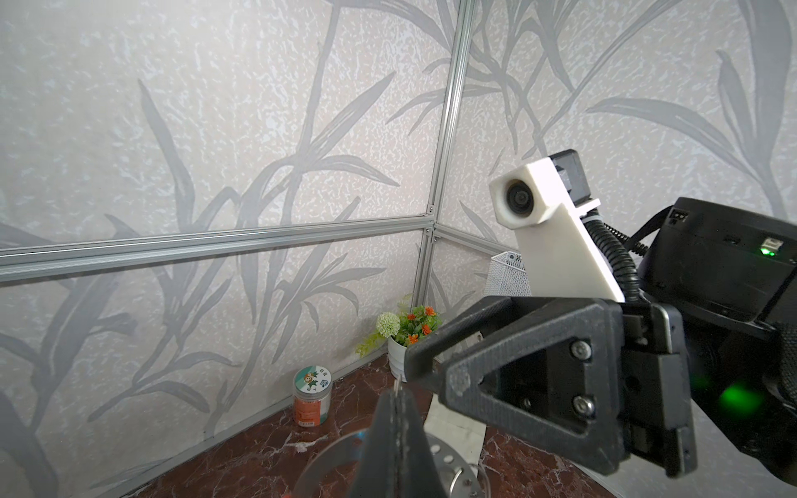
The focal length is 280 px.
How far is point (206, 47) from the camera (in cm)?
39.9
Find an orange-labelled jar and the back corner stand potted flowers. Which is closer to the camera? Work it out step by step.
Orange-labelled jar: at (312, 399), depth ≈ 57.8 cm
Back corner stand potted flowers: at (409, 324), depth ≈ 74.2 cm
Depths: 57.8 < 74.2
Answer: orange-labelled jar
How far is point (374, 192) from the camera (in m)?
0.697
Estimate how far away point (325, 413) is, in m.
0.612
